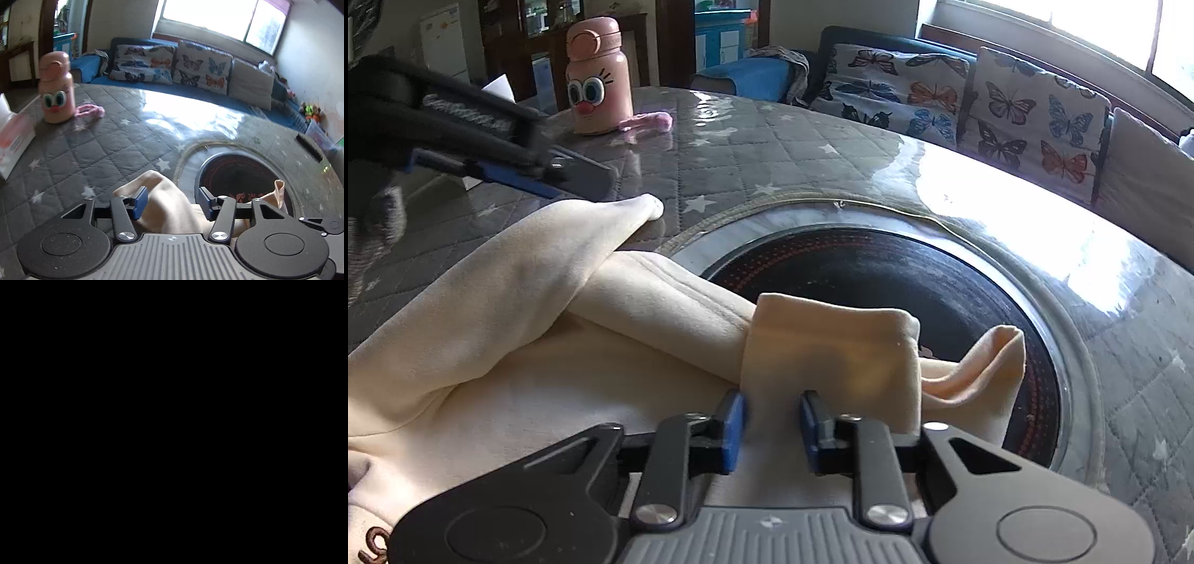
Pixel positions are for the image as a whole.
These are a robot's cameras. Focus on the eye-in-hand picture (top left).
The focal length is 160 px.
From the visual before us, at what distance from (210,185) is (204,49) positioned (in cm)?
160.1

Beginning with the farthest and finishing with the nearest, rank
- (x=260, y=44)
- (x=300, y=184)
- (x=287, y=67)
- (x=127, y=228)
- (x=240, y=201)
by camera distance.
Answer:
(x=260, y=44) → (x=287, y=67) → (x=300, y=184) → (x=240, y=201) → (x=127, y=228)

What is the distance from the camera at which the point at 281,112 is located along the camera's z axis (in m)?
1.71

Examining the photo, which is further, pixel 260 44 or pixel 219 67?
pixel 260 44

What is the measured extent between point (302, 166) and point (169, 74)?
1427 millimetres

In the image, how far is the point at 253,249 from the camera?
0.157 feet

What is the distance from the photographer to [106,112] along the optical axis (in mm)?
355

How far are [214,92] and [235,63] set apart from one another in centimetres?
44.7

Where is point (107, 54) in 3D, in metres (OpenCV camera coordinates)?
(-0.692, -1.003, 1.345)

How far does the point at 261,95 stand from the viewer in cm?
159.7

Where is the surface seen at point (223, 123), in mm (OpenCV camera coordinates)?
(141, -79, 441)

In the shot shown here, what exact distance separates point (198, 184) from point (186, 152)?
0.07 meters

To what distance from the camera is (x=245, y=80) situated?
1558 millimetres

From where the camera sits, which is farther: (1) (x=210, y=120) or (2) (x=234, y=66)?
(2) (x=234, y=66)

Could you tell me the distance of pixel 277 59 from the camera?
199.1 centimetres

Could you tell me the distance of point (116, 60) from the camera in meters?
1.36

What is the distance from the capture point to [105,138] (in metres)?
0.29
